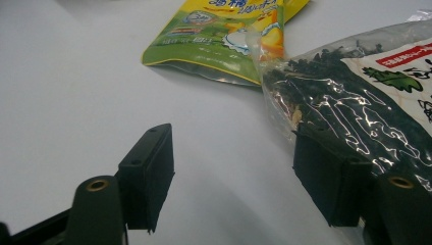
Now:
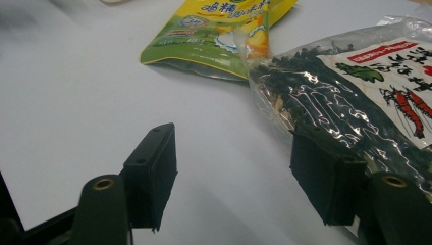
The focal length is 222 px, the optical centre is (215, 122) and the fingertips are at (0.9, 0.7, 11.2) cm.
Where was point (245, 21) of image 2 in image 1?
[257, 17]
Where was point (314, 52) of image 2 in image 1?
[337, 54]
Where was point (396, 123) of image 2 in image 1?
out of view
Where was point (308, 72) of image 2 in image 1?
[331, 80]
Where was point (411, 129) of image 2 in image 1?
out of view
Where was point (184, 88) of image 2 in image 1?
[190, 93]
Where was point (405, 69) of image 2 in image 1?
out of view
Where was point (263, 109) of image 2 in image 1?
[277, 120]
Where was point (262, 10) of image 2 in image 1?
[276, 5]
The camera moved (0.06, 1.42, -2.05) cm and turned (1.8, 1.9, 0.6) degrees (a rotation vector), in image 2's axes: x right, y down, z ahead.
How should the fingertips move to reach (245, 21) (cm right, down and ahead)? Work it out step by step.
Match in image 1: (257, 17)
Lens distortion: small
Without the rotation = (257, 17) rotated by (-1.8, -1.9, -0.6) degrees = (248, 26)
Disparity in y = 26 - 21 = 5 px, too small to triangulate
Depth: about 24.9 cm
Right of the camera = (x - centre x) * depth / focal length = (245 - 215) * 24.9 / 222 = 3.4 cm
Down from the camera = (y - centre y) * depth / focal length = (21 - 122) * 24.9 / 222 = -11.3 cm
Offset = (right, down, depth) - fingertips = (3.4, -11.3, 24.9) - (0.9, 0.7, 11.2) = (2.5, -12.0, 13.7) cm
Would closing now pinch that exact spot? no
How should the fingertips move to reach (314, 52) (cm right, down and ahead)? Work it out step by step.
Match in image 1: (337, 54)
Lens distortion: small
Without the rotation = (337, 54) rotated by (-1.8, -1.9, -0.6) degrees = (326, 61)
Disparity in x = 326 - 314 = 12 px
Pixels from centre = 326 - 215 = 111 px
Depth = (focal length * move right - pixels from centre * move ahead) / disparity = (222 * 0.06 - 111 * (-2.05)) / 12 = (13.32 - (-227.55)) / 12 = 240.87 / 12 = 20.1 cm
Right of the camera = (x - centre x) * depth / focal length = (314 - 215) * 20.1 / 222 = 9.0 cm
Down from the camera = (y - centre y) * depth / focal length = (52 - 122) * 20.1 / 222 = -6.3 cm
Offset = (right, down, depth) - fingertips = (9.0, -6.3, 20.1) - (0.9, 0.7, 11.2) = (8.1, -7.0, 8.9) cm
Would closing now pinch that exact spot? no
